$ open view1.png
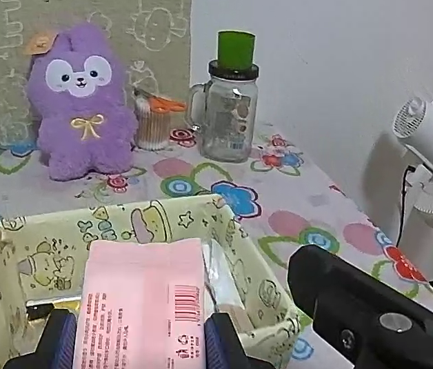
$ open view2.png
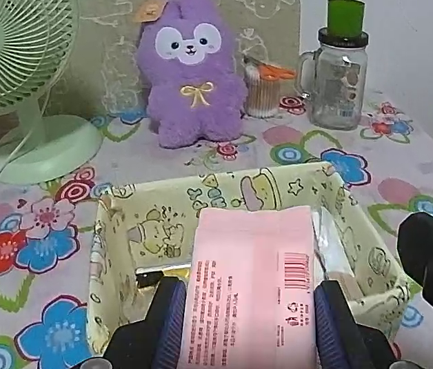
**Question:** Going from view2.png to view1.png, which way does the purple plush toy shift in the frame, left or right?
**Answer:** Left

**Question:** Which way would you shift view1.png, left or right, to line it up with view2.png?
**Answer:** Right

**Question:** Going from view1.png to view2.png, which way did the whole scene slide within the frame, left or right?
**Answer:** Right

